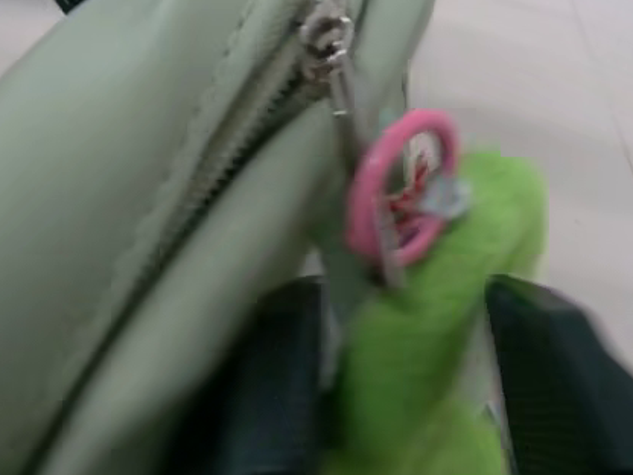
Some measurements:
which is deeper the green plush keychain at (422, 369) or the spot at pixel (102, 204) green plush keychain at (422, 369)
